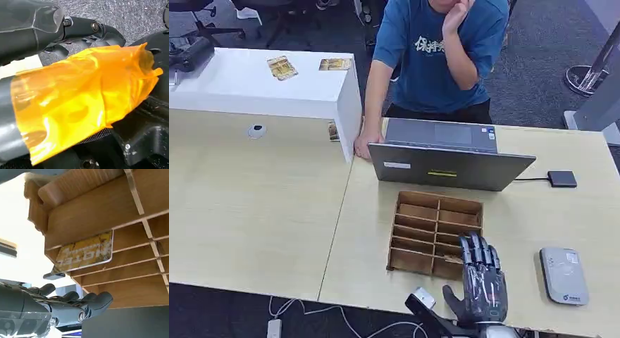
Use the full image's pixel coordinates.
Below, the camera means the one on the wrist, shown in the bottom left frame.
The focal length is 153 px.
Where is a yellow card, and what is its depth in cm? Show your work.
Pixel: (86, 252)
Edges: (54, 264), (112, 244)
Apparent size = √((112 − 54)² + (264 − 244)²) = 61 px
Actual size ≈ 5.3 cm
Depth = focal length × actual size / apparent size = 153 × 5.3 / 61 = 13.3 cm
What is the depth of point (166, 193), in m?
0.110
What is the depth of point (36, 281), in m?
0.653
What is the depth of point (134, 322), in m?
0.264
